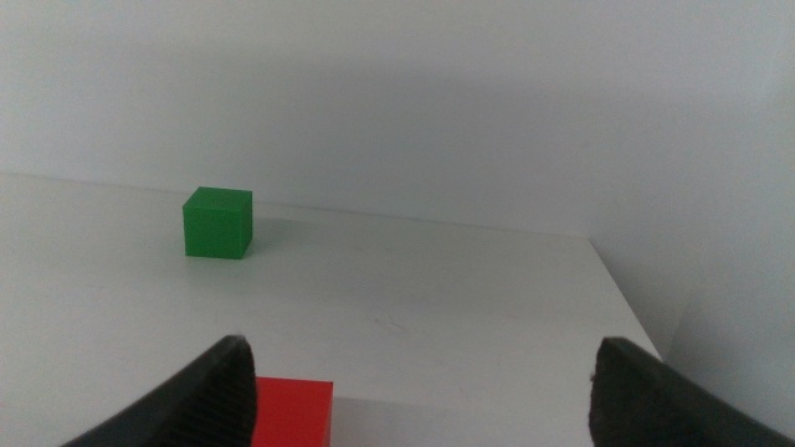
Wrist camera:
The lateral offset of the green cube at (219, 222) from the gripper fingertips is seventeen centimetres left.
From the hand camera's perspective, the red cube at (295, 411) is offset from the gripper centerline by twelve centimetres down.
For alignment with the red cube at (295, 411), the direction of travel is left.
The remaining forward travel before the fingers are even with the red cube at (295, 411) is thirteen centimetres.
The along-axis distance from the fingertips to the green cube at (219, 222) works out to thirty-eight centimetres.
